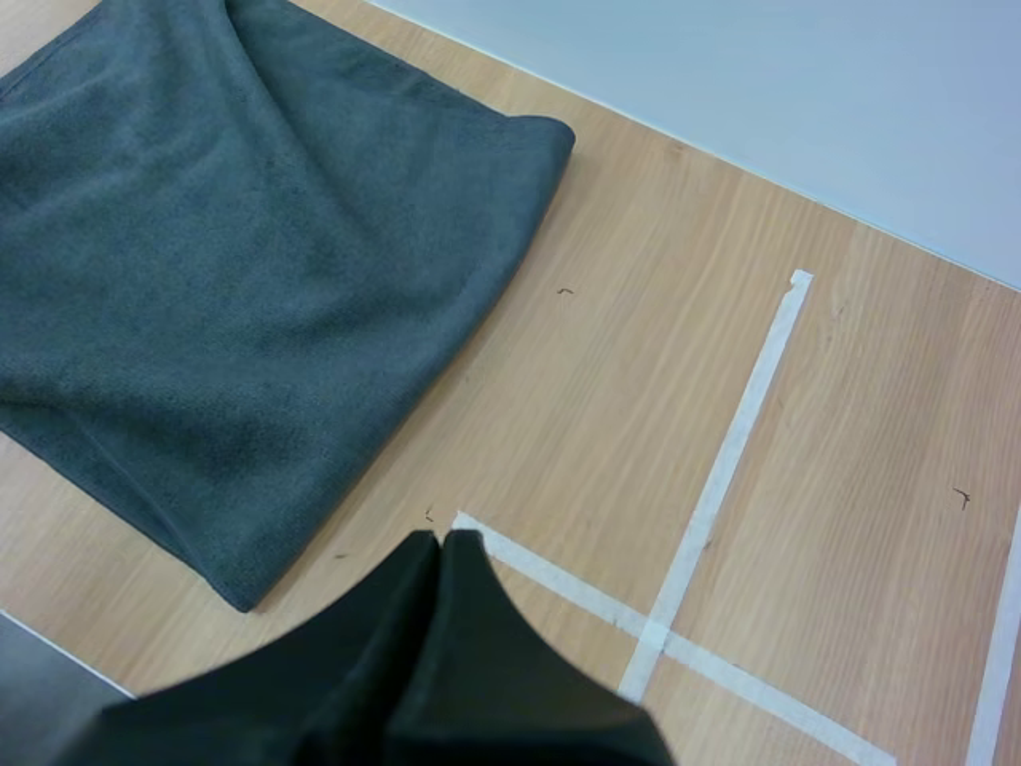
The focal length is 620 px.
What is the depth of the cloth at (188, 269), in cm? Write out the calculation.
Actual size ≈ 34.0 cm
Edges: (44, 459), (361, 41)
Size in the image = √((361 − 44)² + (459 − 41)²) = 525 px
Depth = focal length × actual size / size in the image = 620 × 34.0 / 525 = 40.2 cm
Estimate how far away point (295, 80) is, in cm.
42.8
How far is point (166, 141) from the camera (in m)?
0.404
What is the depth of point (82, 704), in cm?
29.4
